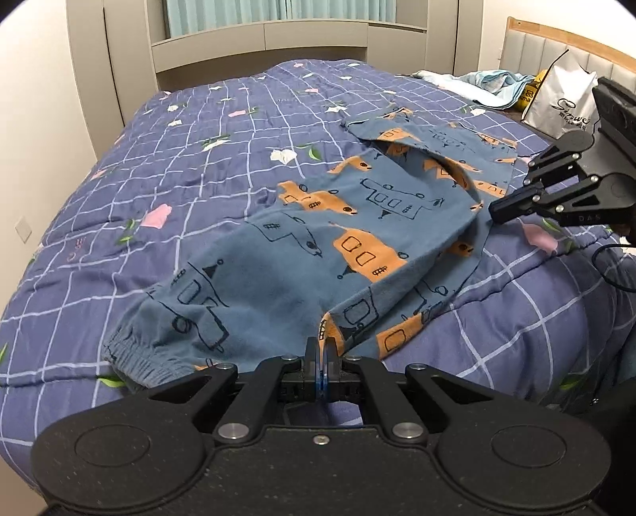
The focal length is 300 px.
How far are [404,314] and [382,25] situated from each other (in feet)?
6.94

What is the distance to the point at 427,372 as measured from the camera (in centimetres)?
9.2

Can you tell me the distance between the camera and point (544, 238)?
254 millimetres

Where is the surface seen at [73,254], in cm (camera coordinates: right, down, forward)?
(-30.1, -2.6, 26.7)

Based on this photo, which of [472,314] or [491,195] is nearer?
[472,314]

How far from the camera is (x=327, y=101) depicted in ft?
2.13

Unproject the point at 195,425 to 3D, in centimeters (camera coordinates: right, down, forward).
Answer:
(-3.2, 3.7, 6.3)

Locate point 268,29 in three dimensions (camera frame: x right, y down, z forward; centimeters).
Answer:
(-32.6, -147.5, 130.8)

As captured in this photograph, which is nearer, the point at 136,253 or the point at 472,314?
the point at 472,314

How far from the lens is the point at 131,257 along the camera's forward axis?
254 millimetres

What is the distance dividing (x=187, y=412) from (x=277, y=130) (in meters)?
0.52

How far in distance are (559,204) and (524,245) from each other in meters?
0.07

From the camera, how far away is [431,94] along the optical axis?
2.232 feet

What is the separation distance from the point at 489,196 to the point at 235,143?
40.0 cm

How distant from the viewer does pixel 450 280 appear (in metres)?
0.23

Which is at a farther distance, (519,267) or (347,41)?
(347,41)

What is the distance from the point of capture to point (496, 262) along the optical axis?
9.38 inches

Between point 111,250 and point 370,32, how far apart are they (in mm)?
2040

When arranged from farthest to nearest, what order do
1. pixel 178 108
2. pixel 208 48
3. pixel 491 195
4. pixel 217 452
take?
1. pixel 208 48
2. pixel 178 108
3. pixel 491 195
4. pixel 217 452

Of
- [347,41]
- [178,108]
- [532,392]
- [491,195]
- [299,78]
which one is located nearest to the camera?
[532,392]

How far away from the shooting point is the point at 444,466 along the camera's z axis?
4.7 centimetres

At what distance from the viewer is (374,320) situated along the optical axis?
0.20 metres

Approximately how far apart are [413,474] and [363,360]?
63mm
